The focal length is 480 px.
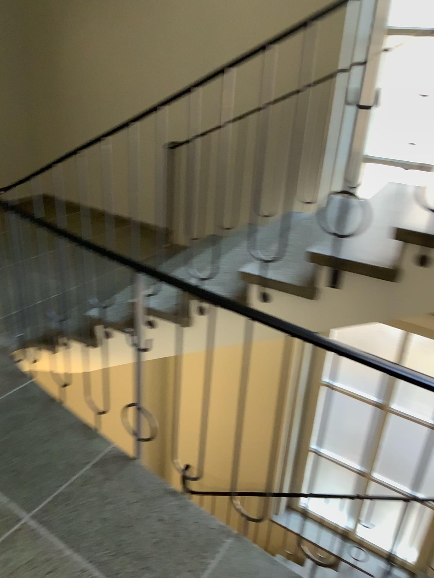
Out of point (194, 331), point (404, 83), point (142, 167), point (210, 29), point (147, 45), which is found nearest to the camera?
point (194, 331)

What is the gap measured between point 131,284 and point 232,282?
0.89m

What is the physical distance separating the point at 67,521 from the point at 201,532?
0.49 m

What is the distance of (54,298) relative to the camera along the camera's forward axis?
334 cm

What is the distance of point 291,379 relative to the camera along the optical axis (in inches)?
178

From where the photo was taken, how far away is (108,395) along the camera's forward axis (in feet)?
7.98

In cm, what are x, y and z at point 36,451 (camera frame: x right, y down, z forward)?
(-77, 73, 207)

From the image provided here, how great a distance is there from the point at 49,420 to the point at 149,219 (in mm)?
2825

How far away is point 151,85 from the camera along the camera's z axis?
435 centimetres

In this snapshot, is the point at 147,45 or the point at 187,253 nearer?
the point at 187,253

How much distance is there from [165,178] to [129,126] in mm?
621

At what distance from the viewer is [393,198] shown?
2.67 m

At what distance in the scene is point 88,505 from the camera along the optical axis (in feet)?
6.03

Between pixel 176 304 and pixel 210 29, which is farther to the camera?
pixel 210 29

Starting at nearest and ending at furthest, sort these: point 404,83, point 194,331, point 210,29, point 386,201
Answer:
point 194,331 → point 386,201 → point 404,83 → point 210,29

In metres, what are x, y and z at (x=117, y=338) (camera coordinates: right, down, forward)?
(-0.55, 0.31, 2.68)

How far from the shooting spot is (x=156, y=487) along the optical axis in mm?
1933

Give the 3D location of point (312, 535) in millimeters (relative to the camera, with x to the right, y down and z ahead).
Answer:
(322, 850, 1617)

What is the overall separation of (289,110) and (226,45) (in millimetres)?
756

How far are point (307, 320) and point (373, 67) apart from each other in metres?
2.12

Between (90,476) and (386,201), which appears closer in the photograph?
(90,476)

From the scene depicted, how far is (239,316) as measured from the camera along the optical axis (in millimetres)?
2277

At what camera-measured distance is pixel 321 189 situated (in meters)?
3.72
